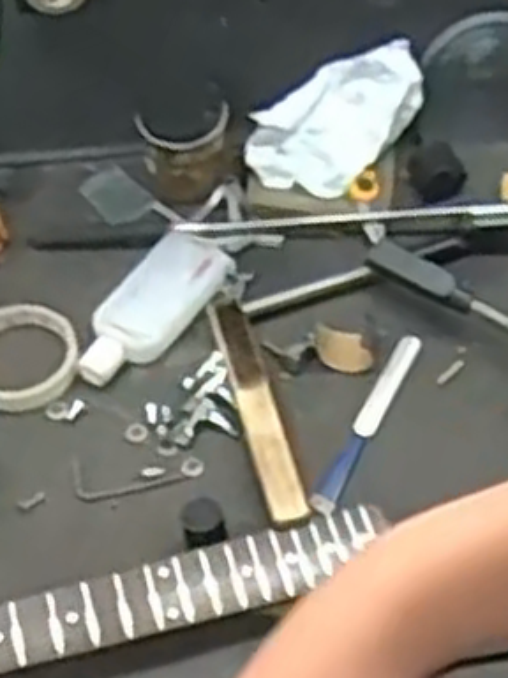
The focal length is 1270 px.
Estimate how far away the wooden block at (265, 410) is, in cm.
91.9
